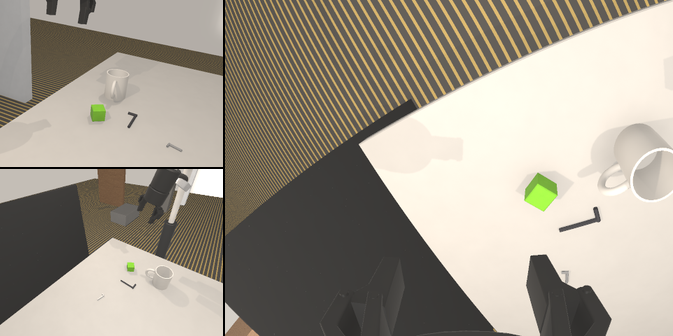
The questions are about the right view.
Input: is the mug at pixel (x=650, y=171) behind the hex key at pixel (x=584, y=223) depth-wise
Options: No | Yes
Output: No
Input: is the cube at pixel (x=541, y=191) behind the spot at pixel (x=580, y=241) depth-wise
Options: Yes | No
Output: No
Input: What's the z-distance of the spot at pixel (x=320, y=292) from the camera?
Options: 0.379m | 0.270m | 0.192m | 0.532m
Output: 0.532m
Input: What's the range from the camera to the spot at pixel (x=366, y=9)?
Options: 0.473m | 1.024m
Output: 1.024m
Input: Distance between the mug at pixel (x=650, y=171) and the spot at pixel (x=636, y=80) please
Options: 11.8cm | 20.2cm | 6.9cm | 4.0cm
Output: 11.8cm
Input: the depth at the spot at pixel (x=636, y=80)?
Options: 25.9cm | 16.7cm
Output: 25.9cm
